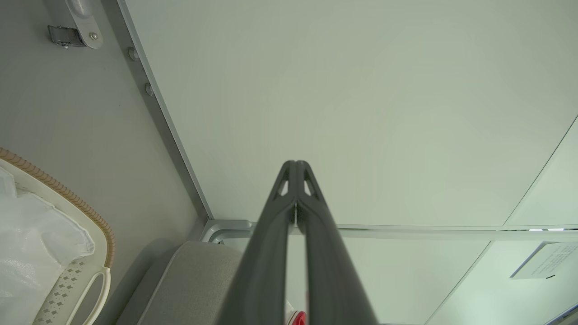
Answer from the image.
Camera-to-spot at (x=296, y=44) range? (Unit: cm) A rough figure will do.

51 cm.

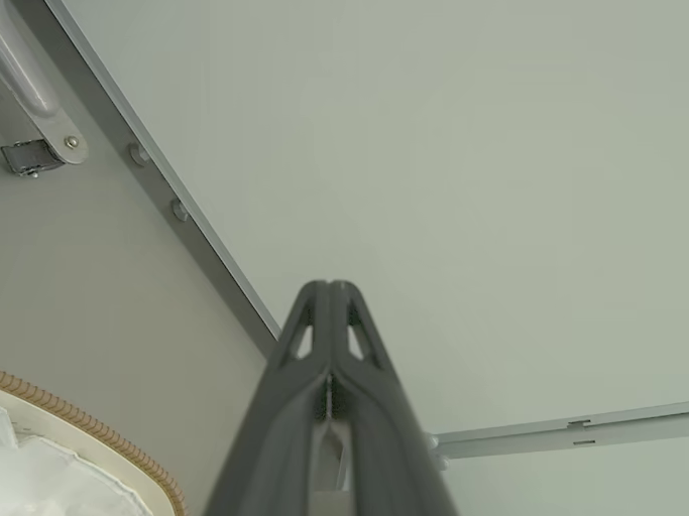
Camera-to-spot at (x=217, y=23) range? (Unit: cm) A rough figure will do.

55 cm.

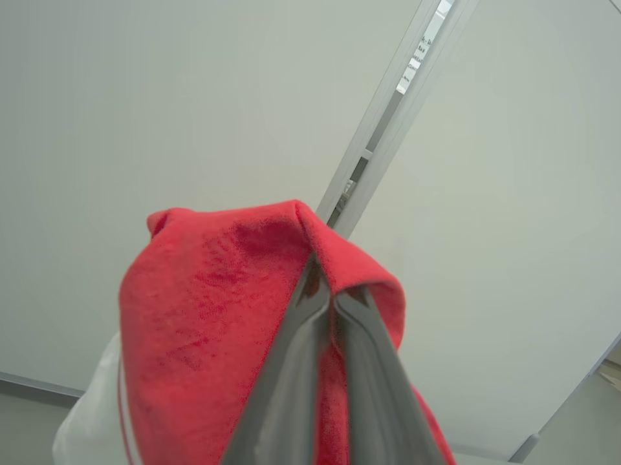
Camera-to-spot at (x=102, y=39) range? (Unit: cm) A rough figure will do.

45 cm.

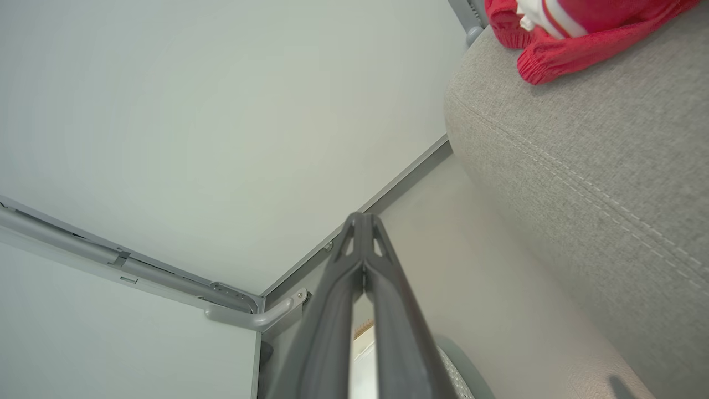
Camera-to-spot at (x=537, y=352) range? (Unit: cm) A rough figure will do.

40 cm.

